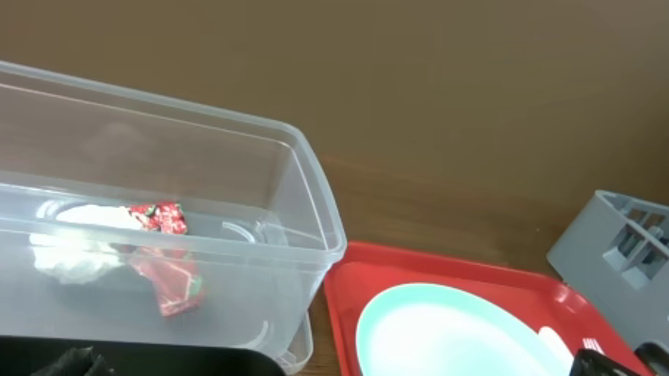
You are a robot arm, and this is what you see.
1. Find the distance between the spot at column 527, row 223 and the camera. Roughly is fine. Say it as you would aloud.
sixty-seven centimetres
2. which one is more distant the spot at column 208, row 226 or the spot at column 529, row 85
the spot at column 529, row 85
3. Compare the depth of the spot at column 98, row 25 and the spot at column 599, row 108; which is closer to the camera?
the spot at column 98, row 25
4. Which object has the greater depth, the spot at column 439, row 369 or the spot at column 595, row 149?
the spot at column 595, row 149
5. Estimate the true distance between the spot at column 527, row 223 and the spot at column 595, row 149. Roughly is fine. Say it as you would aloud.
seventeen centimetres
